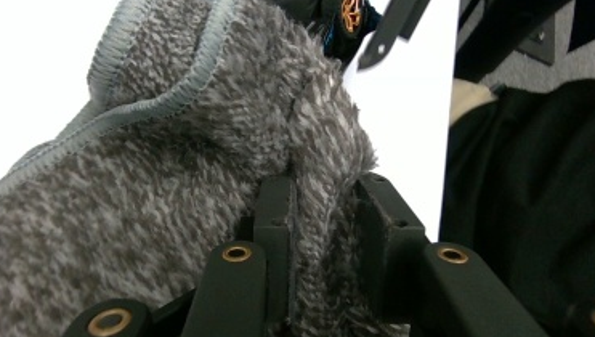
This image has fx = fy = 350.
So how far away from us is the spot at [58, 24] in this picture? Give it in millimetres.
165mm.
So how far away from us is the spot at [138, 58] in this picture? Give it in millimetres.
86mm.
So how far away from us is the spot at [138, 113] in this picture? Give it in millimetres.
91mm.
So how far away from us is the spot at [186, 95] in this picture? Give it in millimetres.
86mm.
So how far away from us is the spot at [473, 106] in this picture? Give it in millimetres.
363mm.
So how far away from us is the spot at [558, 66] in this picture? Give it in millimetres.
1252mm.
